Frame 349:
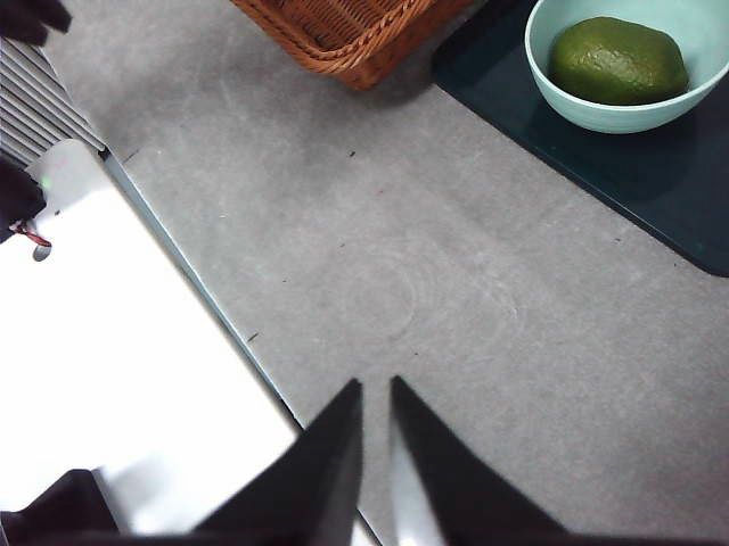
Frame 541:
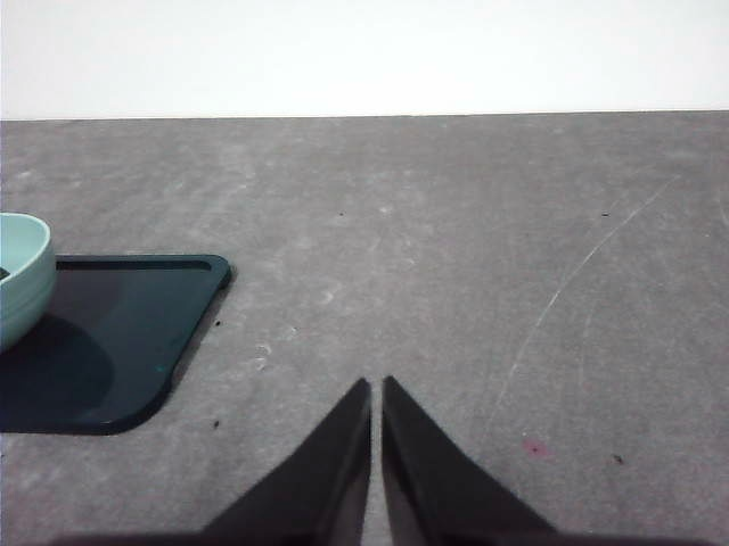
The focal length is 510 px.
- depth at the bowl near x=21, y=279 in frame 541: 28 centimeters
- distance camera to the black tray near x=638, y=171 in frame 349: 33 centimeters
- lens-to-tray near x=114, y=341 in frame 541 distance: 32 centimeters
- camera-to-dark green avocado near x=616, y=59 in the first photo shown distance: 30 centimeters
